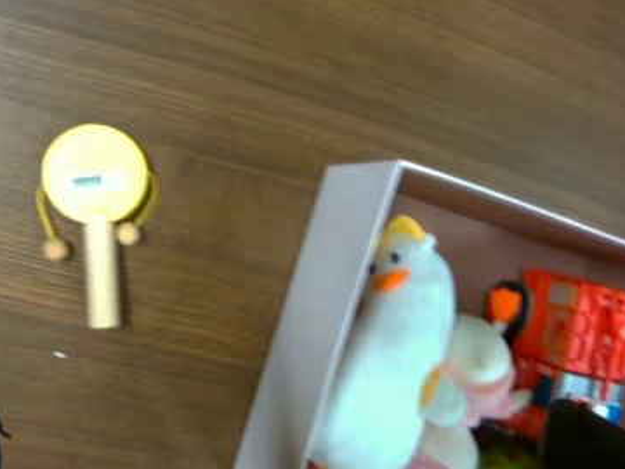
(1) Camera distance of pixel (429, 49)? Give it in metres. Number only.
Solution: 0.337
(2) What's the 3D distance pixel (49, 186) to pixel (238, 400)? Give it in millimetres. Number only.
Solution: 154
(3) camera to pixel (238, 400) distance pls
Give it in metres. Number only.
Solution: 0.318
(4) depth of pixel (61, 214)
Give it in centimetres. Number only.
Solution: 28.3
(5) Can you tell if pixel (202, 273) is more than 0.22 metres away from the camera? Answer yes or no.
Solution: yes
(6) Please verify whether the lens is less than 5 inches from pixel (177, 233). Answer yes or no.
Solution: no
